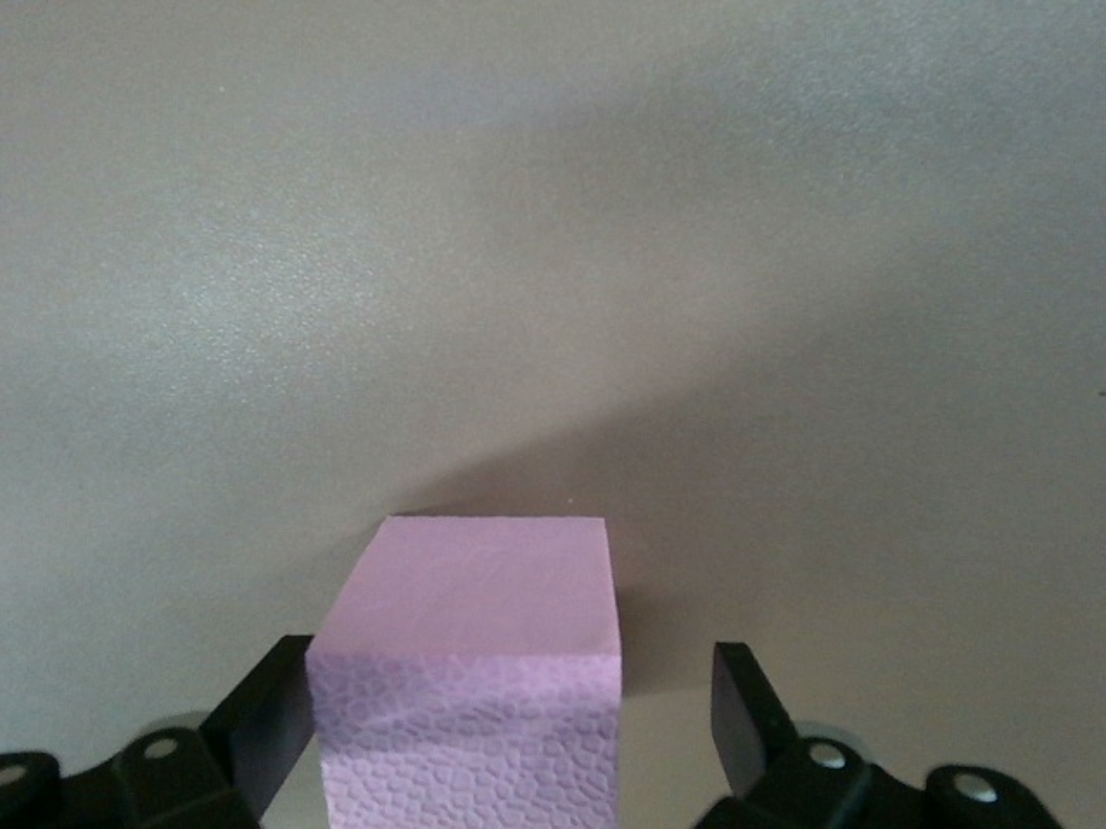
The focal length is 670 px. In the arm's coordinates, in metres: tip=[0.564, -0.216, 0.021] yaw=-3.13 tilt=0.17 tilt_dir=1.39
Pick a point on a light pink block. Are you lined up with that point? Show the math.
Light pink block: at (467, 665)
Spot straight below the gripper: (516, 675)
Error right in the image ≈ -0.005 m
Error up in the image ≈ 0.026 m
Image right, in the arm's axes = (cos(yaw), sin(yaw)) = (cos(-3.13), sin(-3.13)) = (-1.000, -0.012)
Image up, in the arm's axes = (-sin(yaw), cos(yaw)) = (0.012, -1.000)
Move = error right * image right + error up * image up = -0.005 * (-1.000, -0.012) + 0.026 * (0.012, -1.000) = (0.005, -0.026) m
Goal = tip + move = (0.564, -0.216) + (0.005, -0.026) = (0.569, -0.242) m
Distance to move = sqrt(0.005^2 + (-0.026)^2) = 0.026 m
Lined up (within 0.02 m)? 0.026 >= 0.02, so no
